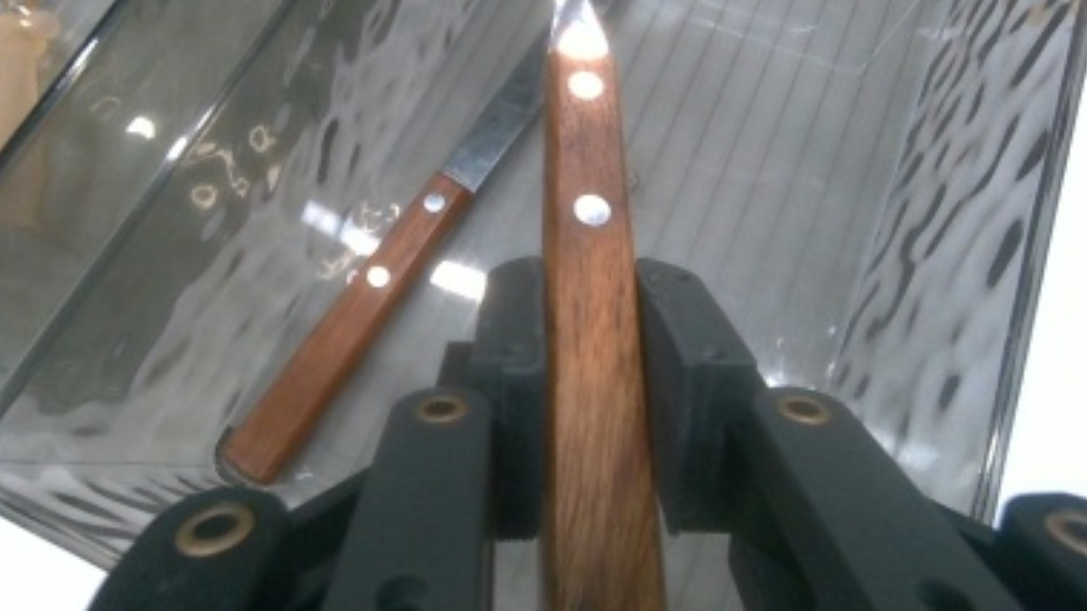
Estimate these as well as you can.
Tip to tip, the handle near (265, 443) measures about 9.8cm.
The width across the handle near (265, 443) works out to 1.4cm.
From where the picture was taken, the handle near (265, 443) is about 16.4cm away.
